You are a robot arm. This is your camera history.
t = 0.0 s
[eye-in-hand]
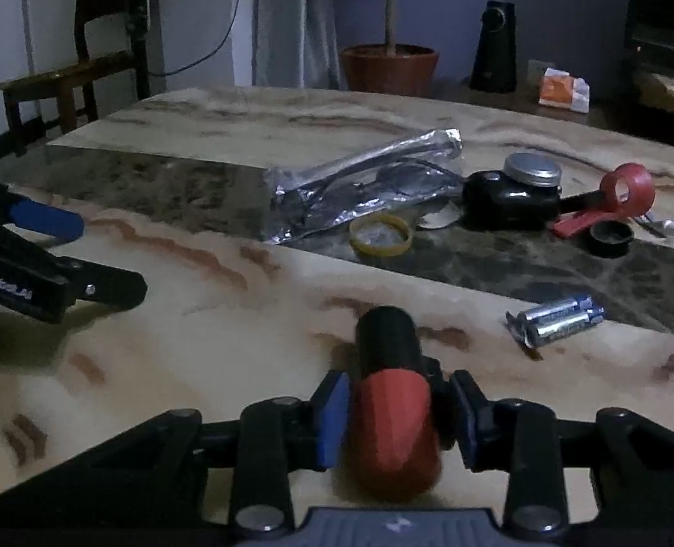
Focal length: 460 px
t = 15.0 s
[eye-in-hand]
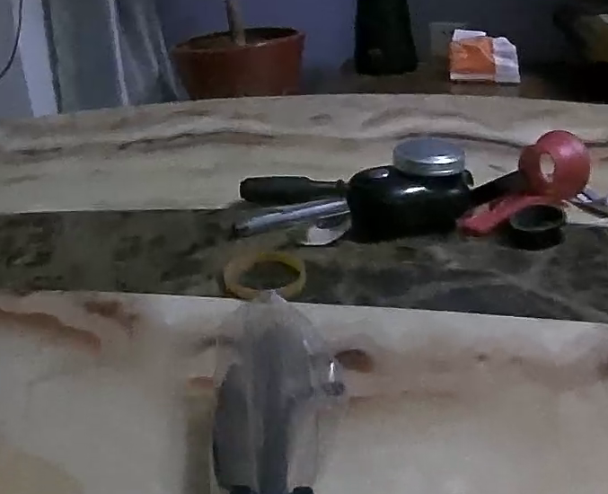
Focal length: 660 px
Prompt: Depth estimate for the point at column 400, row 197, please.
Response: 34.0 cm

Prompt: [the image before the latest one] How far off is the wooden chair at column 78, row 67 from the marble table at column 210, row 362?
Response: 133.8 cm

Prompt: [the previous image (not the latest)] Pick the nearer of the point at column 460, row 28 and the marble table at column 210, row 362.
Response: the marble table at column 210, row 362

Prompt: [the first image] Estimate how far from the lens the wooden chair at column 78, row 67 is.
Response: 113.8 cm

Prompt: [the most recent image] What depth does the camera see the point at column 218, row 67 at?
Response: 114.6 cm

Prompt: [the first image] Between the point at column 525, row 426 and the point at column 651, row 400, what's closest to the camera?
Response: the point at column 525, row 426

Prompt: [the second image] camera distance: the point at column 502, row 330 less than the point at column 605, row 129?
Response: yes

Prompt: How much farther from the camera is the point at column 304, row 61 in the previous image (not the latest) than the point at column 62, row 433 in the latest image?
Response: 95.9 cm

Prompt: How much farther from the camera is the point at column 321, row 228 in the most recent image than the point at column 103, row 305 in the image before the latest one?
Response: 11.9 cm

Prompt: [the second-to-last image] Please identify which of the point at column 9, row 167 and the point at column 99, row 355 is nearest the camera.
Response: the point at column 99, row 355

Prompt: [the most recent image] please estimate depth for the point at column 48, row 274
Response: 35.0 cm

